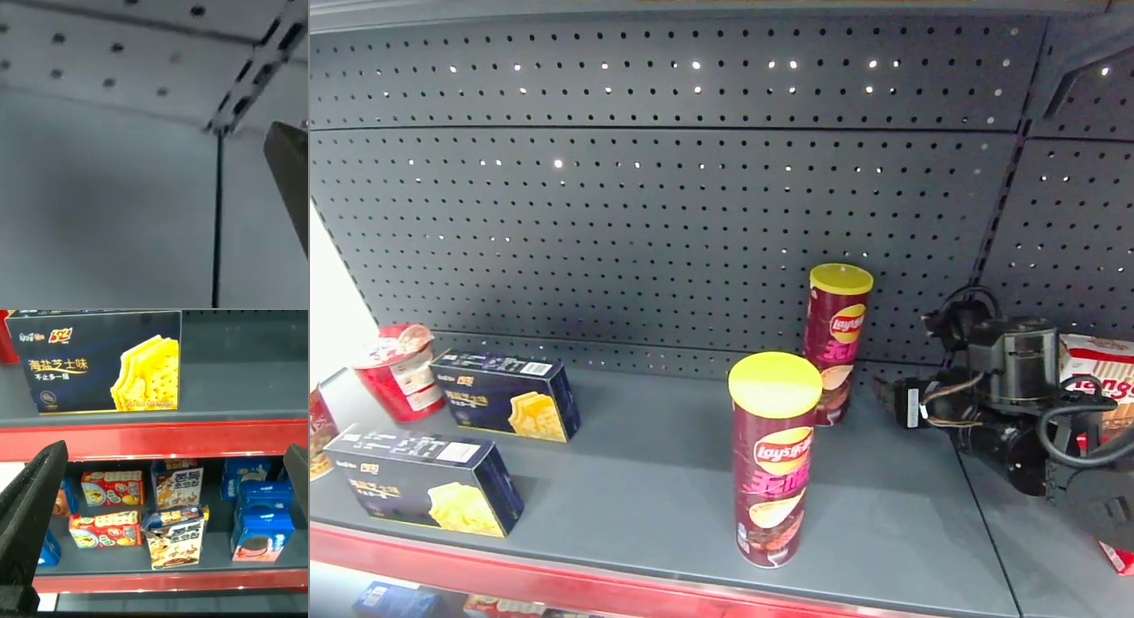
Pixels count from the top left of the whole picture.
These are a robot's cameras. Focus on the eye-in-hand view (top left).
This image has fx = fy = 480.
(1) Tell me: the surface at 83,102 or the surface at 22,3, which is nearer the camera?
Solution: the surface at 22,3
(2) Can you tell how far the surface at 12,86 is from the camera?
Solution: 24 centimetres
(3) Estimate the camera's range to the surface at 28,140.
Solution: 22 centimetres
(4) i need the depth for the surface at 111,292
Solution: 20 centimetres
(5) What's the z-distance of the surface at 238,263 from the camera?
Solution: 22 centimetres
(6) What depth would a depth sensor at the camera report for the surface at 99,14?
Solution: 20 centimetres
